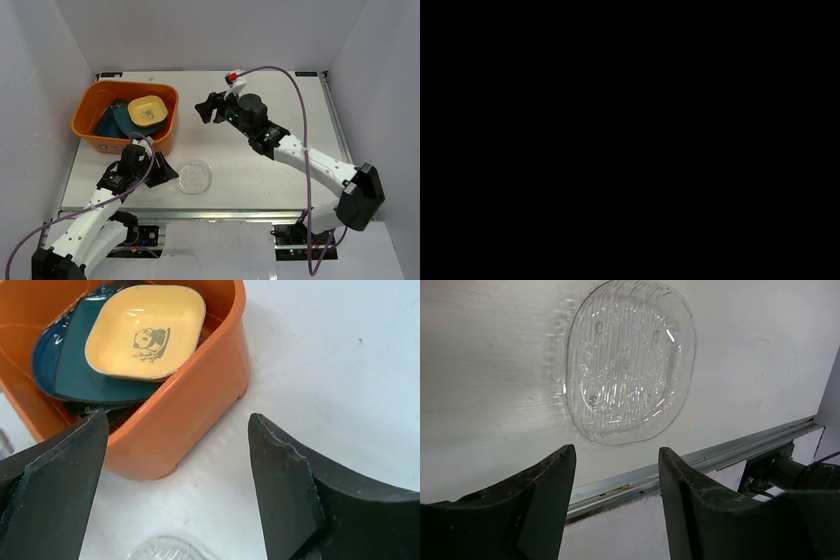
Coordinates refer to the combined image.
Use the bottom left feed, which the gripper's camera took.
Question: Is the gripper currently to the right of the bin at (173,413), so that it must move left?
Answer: Yes.

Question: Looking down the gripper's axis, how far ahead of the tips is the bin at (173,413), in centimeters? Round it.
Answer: 12cm.

